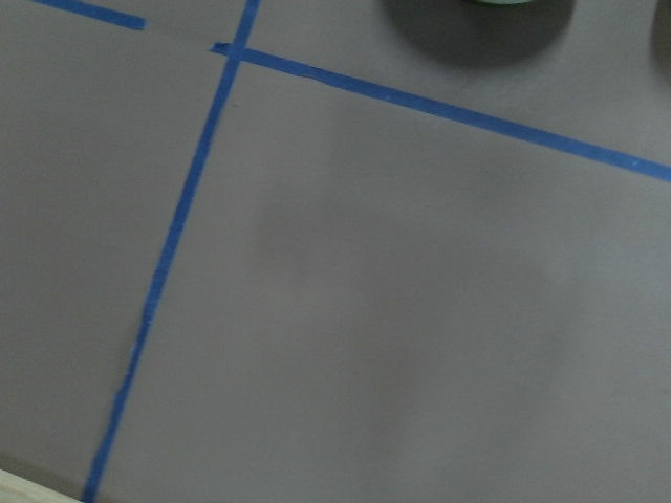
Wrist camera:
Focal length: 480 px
How much distance separates the camera from the spot at (25, 256)? Report lengths in cm. Reply in plain English.
=> That's 34.9cm.
How far back from the lens is the spot at (11, 22)? Report lengths in cm. Reply in plain English.
=> That's 36.1cm.
Distance of the spot at (243, 75) from the lens? Report lengths in cm. Reply in plain English.
=> Close to 34.6cm.
Camera-to-spot at (108, 481) range? Report lengths in cm. Reply in plain English.
=> Estimated at 33.4cm.
How far from the camera would you say the spot at (449, 323) is? Report lengths in cm. Reply in plain English.
=> 32.4cm or so.
Please determine how far apart the spot at (243, 75) and the spot at (108, 481) are. Report lengths in cm. Reply in plain English.
=> I get 29.9cm.
Report the depth value at the spot at (238, 357). Report lengths in cm. Reply in plain English.
=> About 33.3cm.
What distance separates the spot at (364, 274) from the camera? Report lengths in cm. Reply in plain English.
=> I'd estimate 33.0cm.
